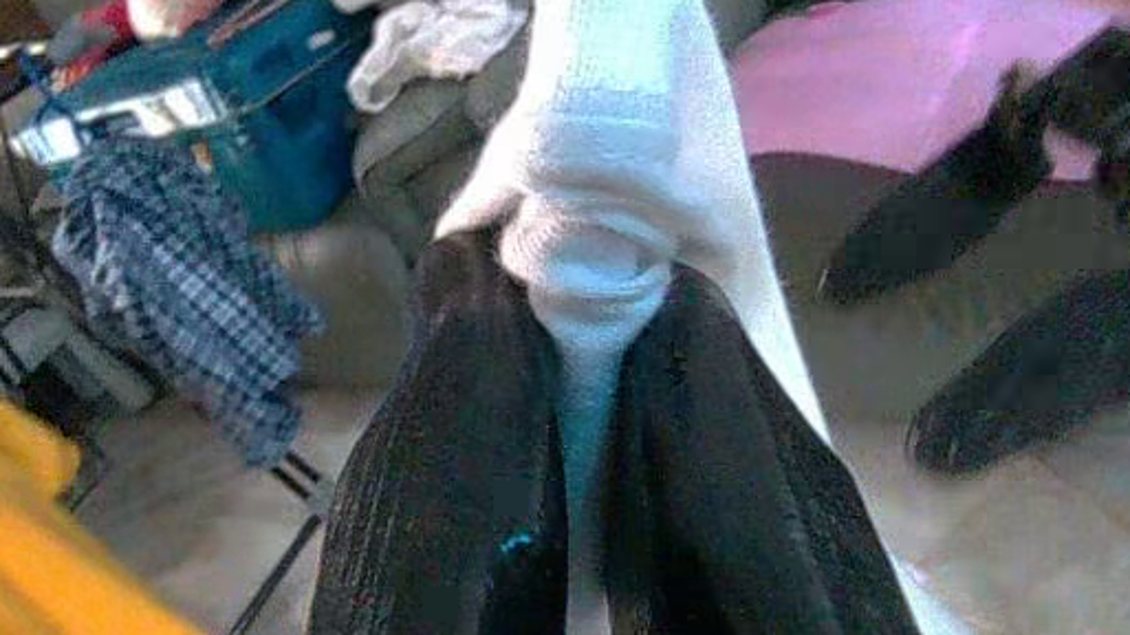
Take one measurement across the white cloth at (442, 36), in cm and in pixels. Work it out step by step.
Actual span ≈ 21.3 cm
Edges: (354, 71), (516, 9)
Apparent span = √((516 − 354)² + (71 − 9)²) = 173 px
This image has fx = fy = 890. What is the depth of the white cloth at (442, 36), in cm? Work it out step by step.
Distance from the camera = focal length × actual span / apparent span = 890 × 21.3 / 173 = 109.6 cm
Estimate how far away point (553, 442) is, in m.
0.066
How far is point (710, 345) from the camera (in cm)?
7.1
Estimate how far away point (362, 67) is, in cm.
109.5
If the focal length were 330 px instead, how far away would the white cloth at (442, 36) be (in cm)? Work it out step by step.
Distance from the camera = focal length × actual span / apparent span = 330 × 21.3 / 173 = 40.6 cm
